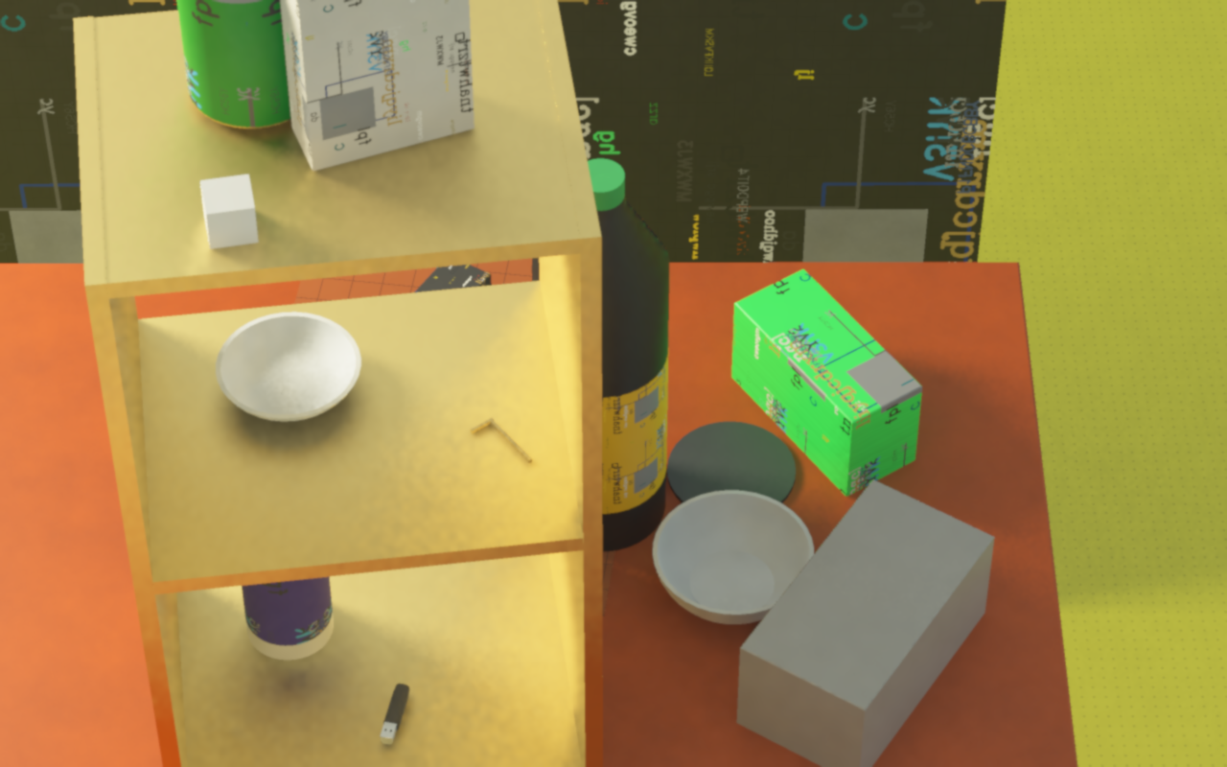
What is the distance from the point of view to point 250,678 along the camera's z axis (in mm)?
2235

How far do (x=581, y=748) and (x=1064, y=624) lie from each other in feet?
3.75

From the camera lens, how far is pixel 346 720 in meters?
2.21

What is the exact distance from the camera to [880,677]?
7.056 ft

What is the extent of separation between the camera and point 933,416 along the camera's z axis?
240.7 cm

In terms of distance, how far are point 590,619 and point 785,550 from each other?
0.29m

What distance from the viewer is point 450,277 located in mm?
2431

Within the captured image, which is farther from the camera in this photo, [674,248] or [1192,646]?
[1192,646]

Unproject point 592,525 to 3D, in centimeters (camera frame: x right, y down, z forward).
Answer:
(-1.2, 8.2, 198.8)

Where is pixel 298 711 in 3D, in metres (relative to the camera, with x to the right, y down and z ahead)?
(-0.203, 0.212, 2.217)

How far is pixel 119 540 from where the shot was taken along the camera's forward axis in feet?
7.65

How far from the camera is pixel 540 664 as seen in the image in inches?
88.31

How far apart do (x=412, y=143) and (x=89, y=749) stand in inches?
21.89

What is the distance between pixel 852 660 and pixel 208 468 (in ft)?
1.41

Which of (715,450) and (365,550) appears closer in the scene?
(365,550)

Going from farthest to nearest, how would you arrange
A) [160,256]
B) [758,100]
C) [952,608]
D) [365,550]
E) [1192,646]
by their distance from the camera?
[1192,646] → [758,100] → [952,608] → [365,550] → [160,256]

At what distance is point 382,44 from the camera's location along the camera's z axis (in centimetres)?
180.2

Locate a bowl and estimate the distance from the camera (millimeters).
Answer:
(730, 554), 2317 millimeters

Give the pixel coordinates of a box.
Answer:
[825,382]
